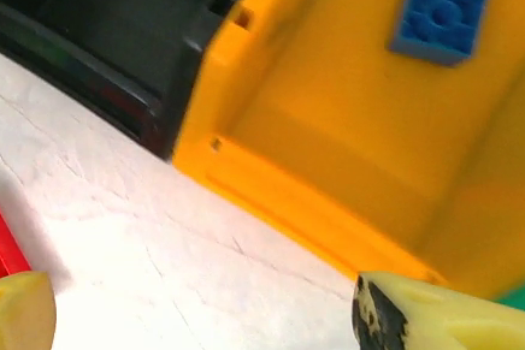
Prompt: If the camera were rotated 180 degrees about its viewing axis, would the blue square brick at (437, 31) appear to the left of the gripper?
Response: Yes.

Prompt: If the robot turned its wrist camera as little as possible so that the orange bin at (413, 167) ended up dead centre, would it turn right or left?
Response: Right.

